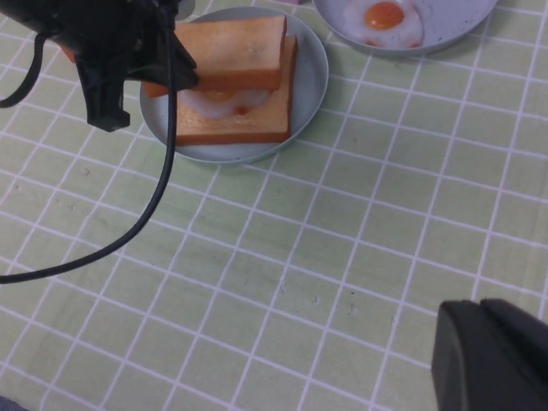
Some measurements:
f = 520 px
(1) Tell me which of pixel 116,43 and pixel 317,111 is more distant from the lens.
Solution: Seen from the camera, of pixel 116,43 and pixel 317,111 the further one is pixel 317,111.
(2) I want to know how far pixel 305,127 is from the camera. I need it in centimetres.
Solution: The distance between the lens and pixel 305,127 is 46.7 cm.
(3) What's the distance to pixel 197,162 from the camera position (centimetres)?
Solution: The depth of pixel 197,162 is 48.9 cm.
(4) Between pixel 409,140 and pixel 305,127, what's the distance (centimetres)?
Solution: As the crow flies, pixel 409,140 to pixel 305,127 is 9.3 cm.
(5) How much distance separates the camera from pixel 409,140 (centimetres)?
Solution: The z-distance from the camera to pixel 409,140 is 46.6 cm.
